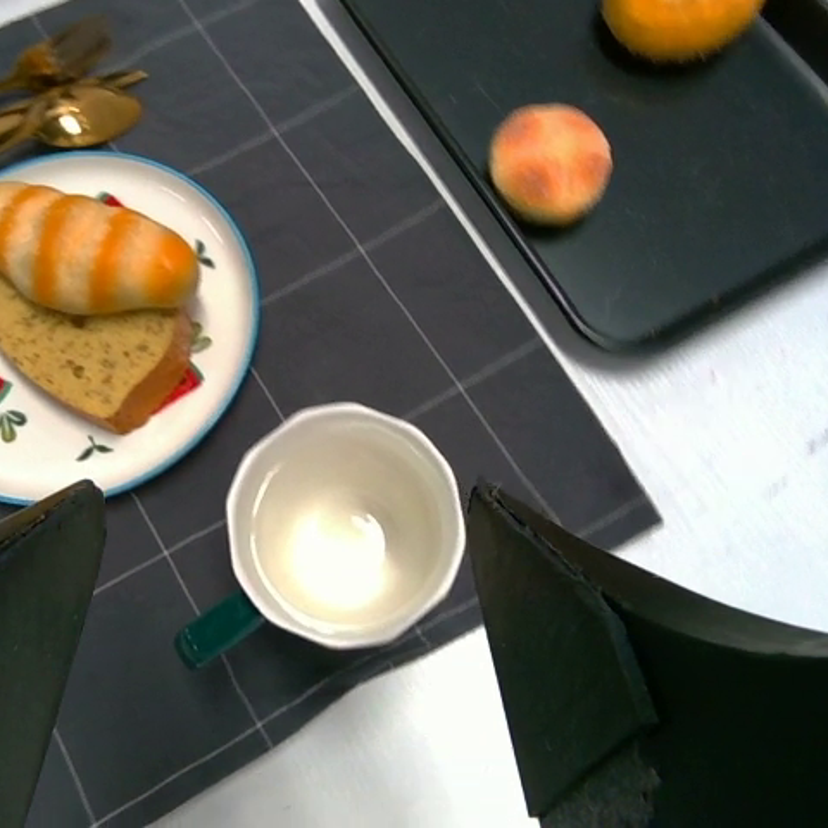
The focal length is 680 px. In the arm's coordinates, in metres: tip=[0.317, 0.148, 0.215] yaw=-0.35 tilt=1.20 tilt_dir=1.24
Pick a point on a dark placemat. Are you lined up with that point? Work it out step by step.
Dark placemat: at (388, 314)
Going straight down, the gripper lands at: (313, 576)
Gap right in the image ~ 0.040 m
Gap up in the image ~ 0.141 m
Image right, in the arm's axes = (cos(yaw), sin(yaw)) = (cos(-0.35), sin(-0.35)) = (0.939, -0.343)
Image up, in the arm's axes = (-sin(yaw), cos(yaw)) = (0.343, 0.939)
Move = gap right * image right + gap up * image up = 0.040 * (0.939, -0.343) + 0.141 * (0.343, 0.939) = (0.086, 0.119) m
Target = tip + move = (0.317, 0.148) + (0.086, 0.119) = (0.403, 0.267) m
Distance to move = sqrt(0.086**2 + 0.119**2) = 0.147 m
Lined up (within 0.02 m)? 0.147 >= 0.02, so no
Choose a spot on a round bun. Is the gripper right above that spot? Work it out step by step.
Round bun: at (549, 154)
Going straight down, the gripper lands at: (313, 576)
Gap right in the image ~ 0.123 m
Gap up in the image ~ 0.216 m
Image right, in the arm's axes = (cos(yaw), sin(yaw)) = (cos(-0.35), sin(-0.35)) = (0.939, -0.343)
Image up, in the arm's axes = (-sin(yaw), cos(yaw)) = (0.343, 0.939)
Move = gap right * image right + gap up * image up = 0.123 * (0.939, -0.343) + 0.216 * (0.343, 0.939) = (0.190, 0.161) m
Target = tip + move = (0.317, 0.148) + (0.190, 0.161) = (0.507, 0.309) m
Distance to move = sqrt(0.190**2 + 0.161**2) = 0.249 m
Lined up (within 0.02 m)? 0.249 >= 0.02, so no
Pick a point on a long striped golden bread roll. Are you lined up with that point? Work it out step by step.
Long striped golden bread roll: at (81, 257)
Going straight down, the gripper lands at: (313, 576)
Gap right in the image ~ -0.110 m
Gap up in the image ~ 0.142 m
Image right, in the arm's axes = (cos(yaw), sin(yaw)) = (cos(-0.35), sin(-0.35)) = (0.939, -0.343)
Image up, in the arm's axes = (-sin(yaw), cos(yaw)) = (0.343, 0.939)
Move = gap right * image right + gap up * image up = -0.110 * (0.939, -0.343) + 0.142 * (0.343, 0.939) = (-0.055, 0.171) m
Target = tip + move = (0.317, 0.148) + (-0.055, 0.171) = (0.262, 0.319) m
Distance to move = sqrt((-0.055)**2 + 0.171**2) = 0.180 m
Lined up (within 0.02 m)? 0.180 >= 0.02, so no
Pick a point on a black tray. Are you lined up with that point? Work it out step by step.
Black tray: at (737, 185)
Going straight down, the gripper lands at: (313, 576)
Gap right in the image ~ 0.241 m
Gap up in the image ~ 0.221 m
Image right, in the arm's axes = (cos(yaw), sin(yaw)) = (cos(-0.35), sin(-0.35)) = (0.939, -0.343)
Image up, in the arm's axes = (-sin(yaw), cos(yaw)) = (0.343, 0.939)
Move = gap right * image right + gap up * image up = 0.241 * (0.939, -0.343) + 0.221 * (0.343, 0.939) = (0.302, 0.125) m
Target = tip + move = (0.317, 0.148) + (0.302, 0.125) = (0.619, 0.273) m
Distance to move = sqrt(0.302**2 + 0.125**2) = 0.327 m
Lined up (within 0.02 m)? 0.327 >= 0.02, so no
